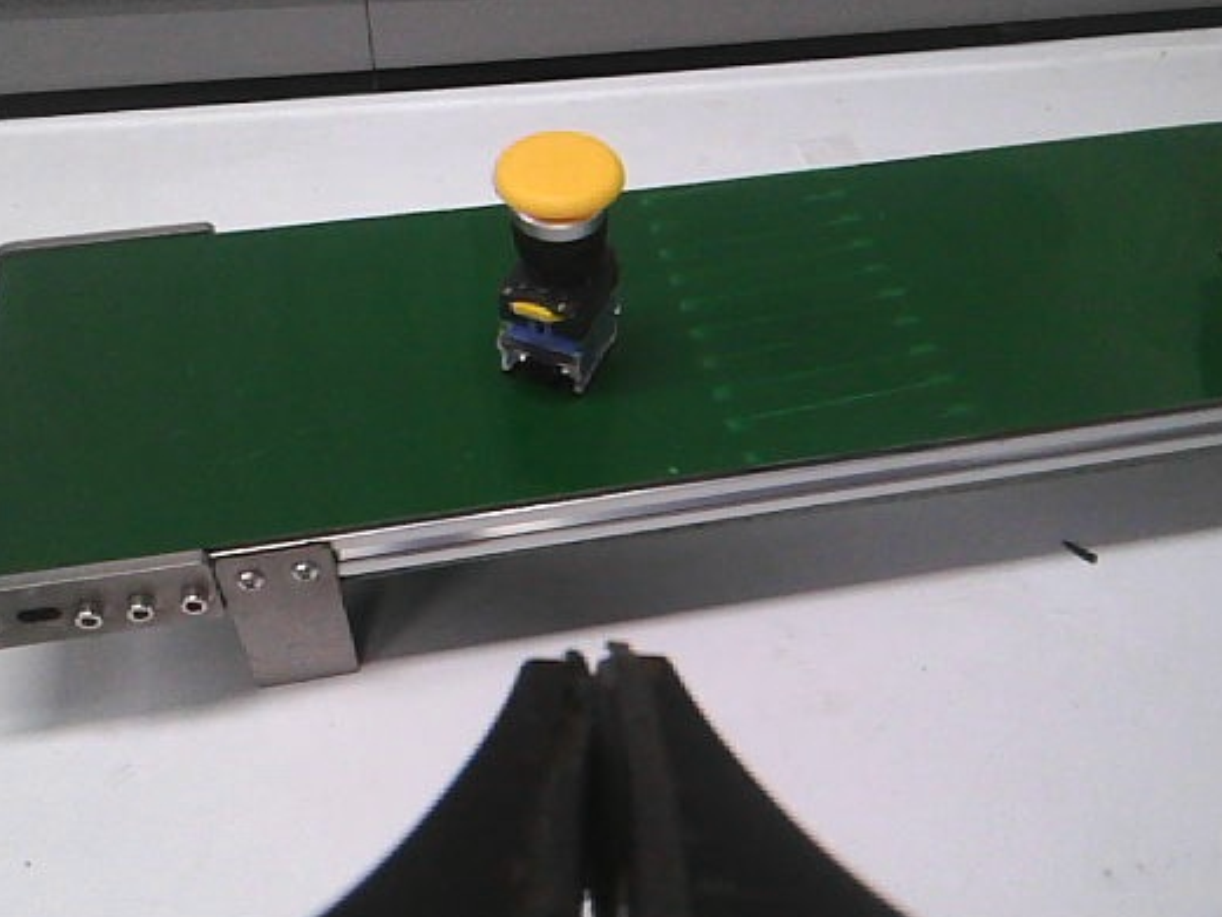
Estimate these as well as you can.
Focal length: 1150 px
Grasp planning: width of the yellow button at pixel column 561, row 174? About 37 mm.
